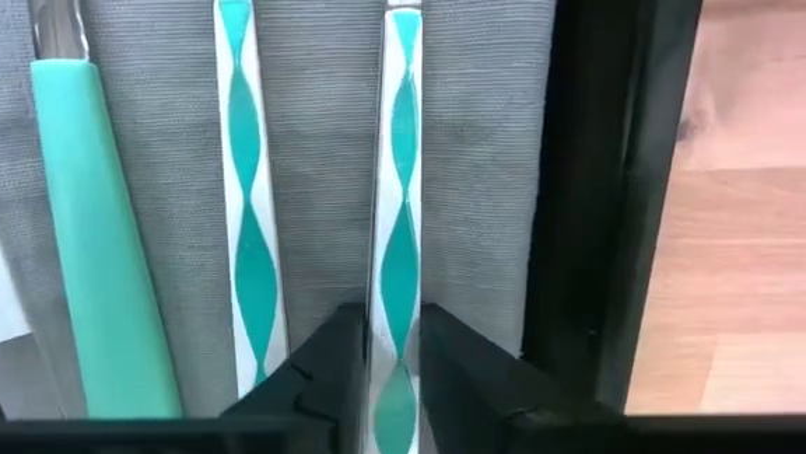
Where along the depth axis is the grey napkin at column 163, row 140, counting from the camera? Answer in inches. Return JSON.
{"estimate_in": 4}

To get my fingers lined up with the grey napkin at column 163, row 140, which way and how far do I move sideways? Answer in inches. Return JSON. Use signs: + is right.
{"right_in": -2}

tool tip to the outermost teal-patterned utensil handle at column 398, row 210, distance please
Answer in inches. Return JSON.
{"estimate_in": 1}

